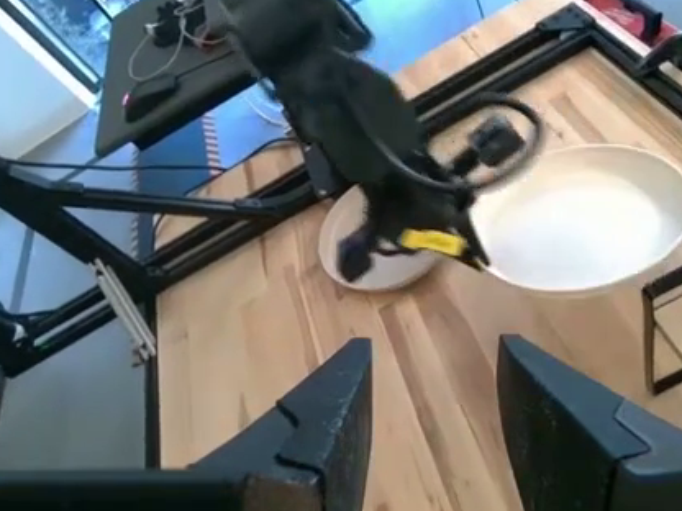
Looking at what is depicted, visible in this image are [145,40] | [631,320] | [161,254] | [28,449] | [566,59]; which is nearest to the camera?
[631,320]

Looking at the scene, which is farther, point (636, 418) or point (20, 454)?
point (20, 454)

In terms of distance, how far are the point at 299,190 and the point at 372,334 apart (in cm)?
27.4

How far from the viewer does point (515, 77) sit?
2.370 feet

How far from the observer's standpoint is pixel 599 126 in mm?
623

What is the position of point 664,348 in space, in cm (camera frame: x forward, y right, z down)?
(45.2, 29.3, 8.4)

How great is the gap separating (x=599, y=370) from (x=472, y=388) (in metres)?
0.12

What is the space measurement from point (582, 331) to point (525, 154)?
0.20 metres

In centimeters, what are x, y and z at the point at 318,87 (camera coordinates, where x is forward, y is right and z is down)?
(32.9, -1.3, -10.2)

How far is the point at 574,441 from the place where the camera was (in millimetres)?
67

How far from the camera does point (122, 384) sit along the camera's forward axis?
2134 mm

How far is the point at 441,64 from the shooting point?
0.82 metres

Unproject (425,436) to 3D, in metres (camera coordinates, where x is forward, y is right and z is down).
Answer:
(0.515, 0.084, 0.179)

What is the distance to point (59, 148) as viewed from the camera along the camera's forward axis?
363.5cm

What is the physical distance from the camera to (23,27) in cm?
342.4

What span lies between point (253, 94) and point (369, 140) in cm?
77.8

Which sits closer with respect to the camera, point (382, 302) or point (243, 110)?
point (382, 302)

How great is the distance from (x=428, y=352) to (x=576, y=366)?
0.497 ft

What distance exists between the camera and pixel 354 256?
44.8cm

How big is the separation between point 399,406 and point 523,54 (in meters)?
0.53

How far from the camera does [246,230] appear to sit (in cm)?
80.7

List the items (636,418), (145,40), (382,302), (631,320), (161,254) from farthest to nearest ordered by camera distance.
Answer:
(145,40), (161,254), (382,302), (631,320), (636,418)

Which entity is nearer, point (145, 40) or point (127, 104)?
point (127, 104)
